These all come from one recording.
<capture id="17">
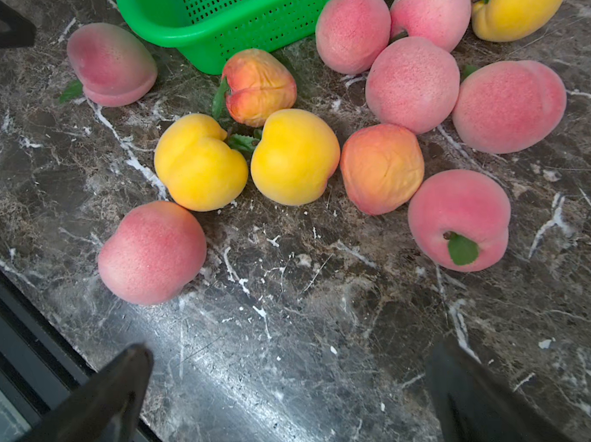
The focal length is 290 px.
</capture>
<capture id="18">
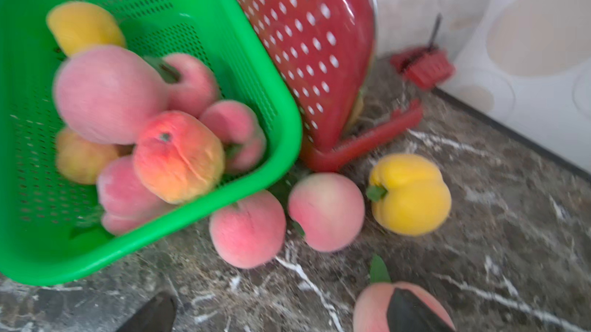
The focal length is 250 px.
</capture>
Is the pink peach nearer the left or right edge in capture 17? Right.
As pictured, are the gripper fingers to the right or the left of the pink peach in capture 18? Right.
